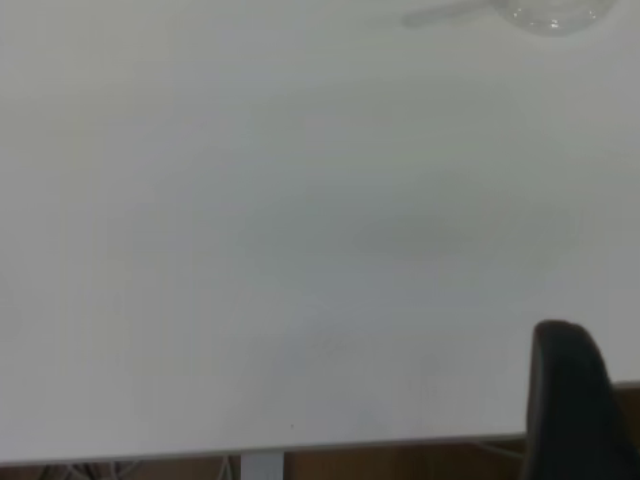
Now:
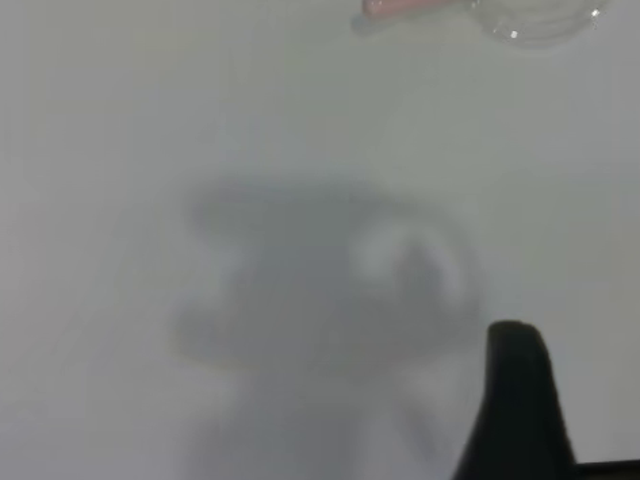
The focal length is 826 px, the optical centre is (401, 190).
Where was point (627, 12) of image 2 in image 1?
[630, 10]
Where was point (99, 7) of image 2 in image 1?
[197, 5]
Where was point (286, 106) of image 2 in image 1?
[341, 74]
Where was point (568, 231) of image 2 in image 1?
[591, 175]
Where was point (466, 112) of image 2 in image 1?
[494, 81]
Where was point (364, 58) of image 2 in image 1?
[408, 41]
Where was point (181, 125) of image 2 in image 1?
[253, 86]
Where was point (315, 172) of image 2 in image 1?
[363, 123]
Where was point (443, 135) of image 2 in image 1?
[475, 98]
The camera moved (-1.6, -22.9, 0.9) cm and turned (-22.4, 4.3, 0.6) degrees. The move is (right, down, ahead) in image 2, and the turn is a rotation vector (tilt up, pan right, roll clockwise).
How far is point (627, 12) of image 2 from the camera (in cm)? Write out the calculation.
In image 1: (630, 10)
Lens distortion: small
Without the rotation = (630, 10) rotated by (22.4, -4.3, -0.6) degrees = (596, -376)
Shift in y = -376 - 12 = -388 px
Pixels from centre = -376 - 190 = -566 px
Depth = (focal length * move down - pixels from centre * move ahead) / shift = (826 * (-22.9) - (-566) * 0.9) / (-388) = (-18915.4 - (-509.4)) / (-388) = -18406 / (-388) = 47.4 cm
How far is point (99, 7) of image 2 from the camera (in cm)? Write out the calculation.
In image 1: (197, 5)
Lens distortion: small
Without the rotation = (197, 5) rotated by (22.4, -4.3, -0.6) degrees = (78, -396)
Shift in y = -396 - 7 = -403 px
Pixels from centre = -396 - 190 = -586 px
Depth = (focal length * move down - pixels from centre * move ahead) / shift = (826 * (-22.9) - (-586) * 0.9) / (-403) = (-18915.4 - (-527.4)) / (-403) = -18388 / (-403) = 45.6 cm
